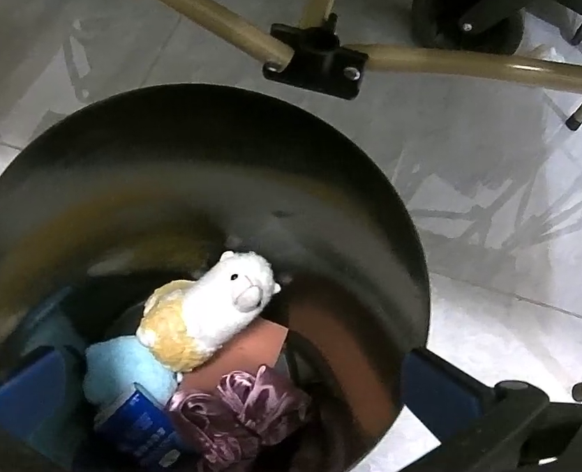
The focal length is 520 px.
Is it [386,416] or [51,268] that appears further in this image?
[51,268]

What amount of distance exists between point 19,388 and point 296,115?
21.0 cm

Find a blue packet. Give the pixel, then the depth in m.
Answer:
(139,428), 0.383 m

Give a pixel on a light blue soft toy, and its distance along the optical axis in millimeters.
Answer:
[122,367], 403 millimeters

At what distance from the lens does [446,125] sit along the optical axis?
0.67 metres

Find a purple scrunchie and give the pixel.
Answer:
(241, 413)

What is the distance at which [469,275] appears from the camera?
0.57m

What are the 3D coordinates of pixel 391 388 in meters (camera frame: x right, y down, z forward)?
(0.049, 0.072, 0.238)

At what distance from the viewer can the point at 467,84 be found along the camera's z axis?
0.72m

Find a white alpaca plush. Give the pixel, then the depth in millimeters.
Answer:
(213, 309), 386 millimeters

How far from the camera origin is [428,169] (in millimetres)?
629

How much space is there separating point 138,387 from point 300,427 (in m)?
0.13

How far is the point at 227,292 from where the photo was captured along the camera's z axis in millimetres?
385

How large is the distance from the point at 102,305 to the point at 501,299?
431 millimetres

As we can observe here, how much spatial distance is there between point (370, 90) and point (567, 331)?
40.1 centimetres

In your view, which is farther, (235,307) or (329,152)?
(235,307)

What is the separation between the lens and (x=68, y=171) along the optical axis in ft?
0.88

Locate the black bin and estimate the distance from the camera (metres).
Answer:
(192, 139), 0.305 metres

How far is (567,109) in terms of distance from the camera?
2.450 feet

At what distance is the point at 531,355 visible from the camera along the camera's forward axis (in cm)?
54.2

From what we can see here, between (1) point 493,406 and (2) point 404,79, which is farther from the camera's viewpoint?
(2) point 404,79

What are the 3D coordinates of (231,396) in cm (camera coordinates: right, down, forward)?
(-4.6, 12.8, 39.9)
